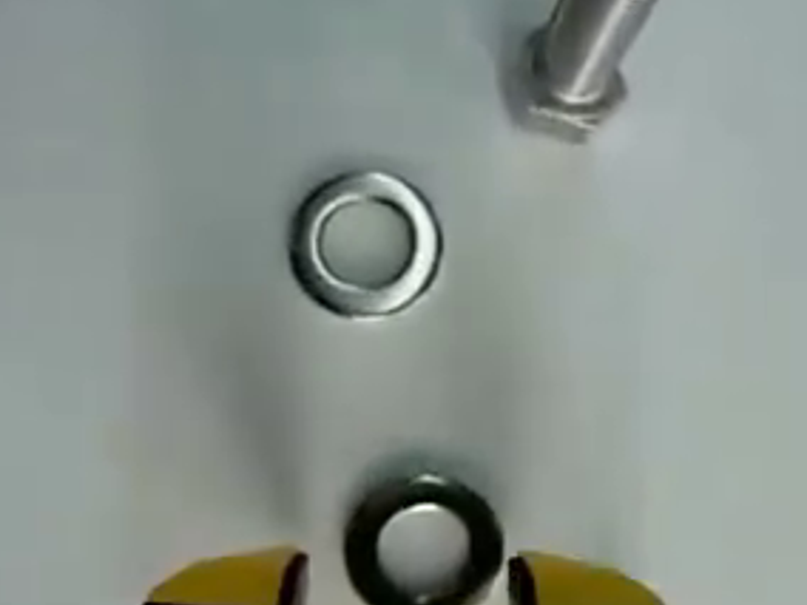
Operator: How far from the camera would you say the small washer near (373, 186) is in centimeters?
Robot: It's roughly 14.2 cm from the lens.
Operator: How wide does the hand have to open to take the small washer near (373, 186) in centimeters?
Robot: It measures about 3.4 cm.
